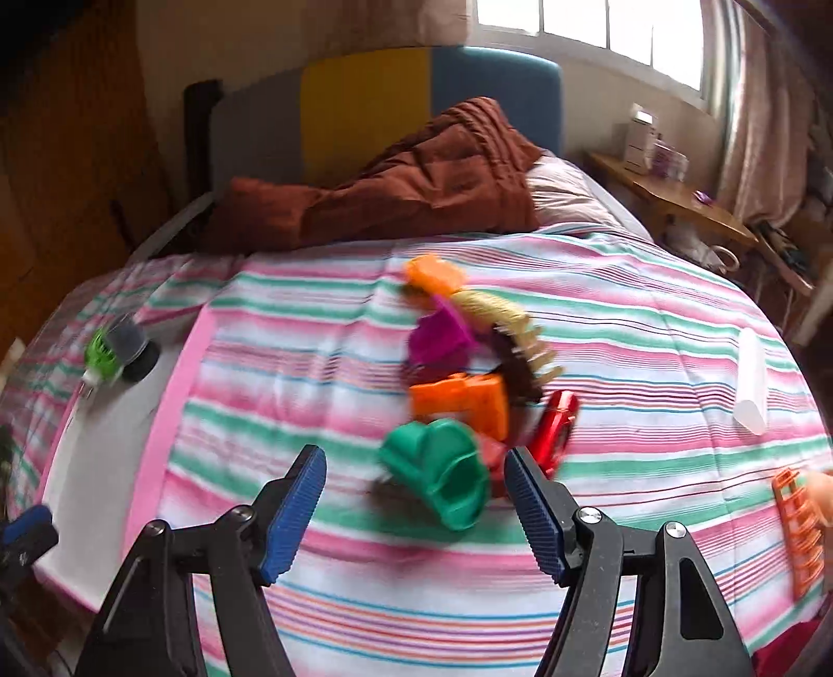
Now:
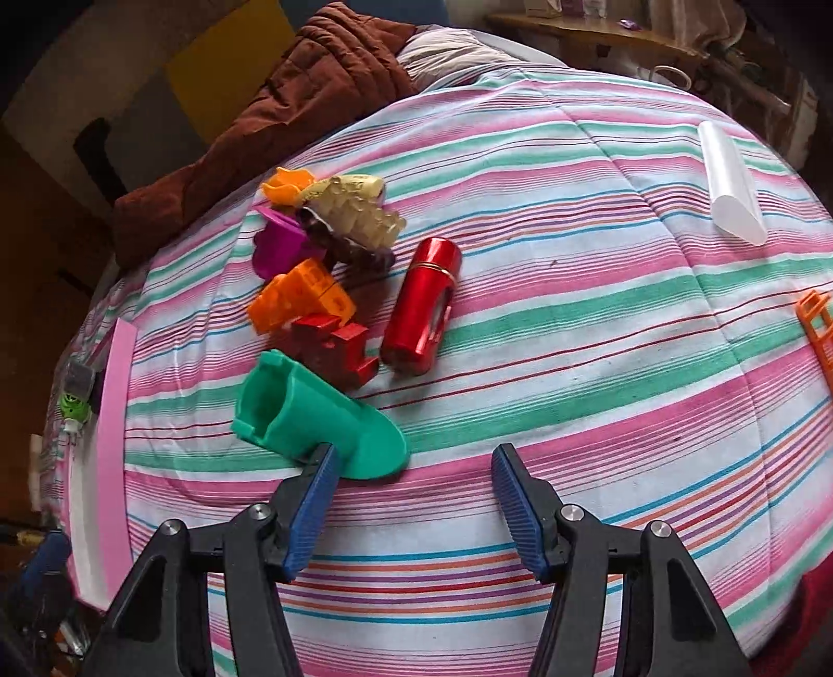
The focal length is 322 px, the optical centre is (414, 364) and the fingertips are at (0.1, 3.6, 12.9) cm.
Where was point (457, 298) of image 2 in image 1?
[576, 440]
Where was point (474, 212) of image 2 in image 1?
[590, 375]
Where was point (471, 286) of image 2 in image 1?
[586, 434]
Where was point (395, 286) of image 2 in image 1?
[532, 417]
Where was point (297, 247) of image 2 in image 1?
[455, 344]
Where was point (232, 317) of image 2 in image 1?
[364, 378]
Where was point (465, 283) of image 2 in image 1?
[582, 430]
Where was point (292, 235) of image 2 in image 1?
[458, 333]
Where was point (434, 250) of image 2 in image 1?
[568, 401]
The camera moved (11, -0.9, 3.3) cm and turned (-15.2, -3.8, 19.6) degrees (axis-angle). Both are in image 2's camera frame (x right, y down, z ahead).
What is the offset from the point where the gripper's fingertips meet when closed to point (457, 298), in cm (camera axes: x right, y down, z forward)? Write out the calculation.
In image 1: (576, 440)
Lens distortion: too large to triangulate
Depth by eye ~ 16.4 cm
Right of the camera = (x - centre x) * depth / focal length = (457 - 414) * 16.4 / 322 = 2.2 cm
Down from the camera = (y - centre y) * depth / focal length = (298 - 364) * 16.4 / 322 = -3.4 cm
Offset = (right, down, depth) - fingertips = (2.2, -3.4, 16.4) - (0.1, 3.6, 12.9) = (2.1, -7.0, 3.5) cm
Is that point where the fingertips would close? no
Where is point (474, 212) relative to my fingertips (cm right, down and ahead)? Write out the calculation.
In image 1: (590, 375)
Lens distortion: too large to triangulate
Depth by eye ~ 18.4 cm
Right of the camera ~ 3.8 cm
Down from the camera ~ -9.5 cm
Offset = (right, down, depth) - fingertips = (3.8, -9.5, 18.4) - (0.1, 3.6, 12.9) = (3.7, -13.1, 5.5) cm
Is that point where the fingertips would close? no
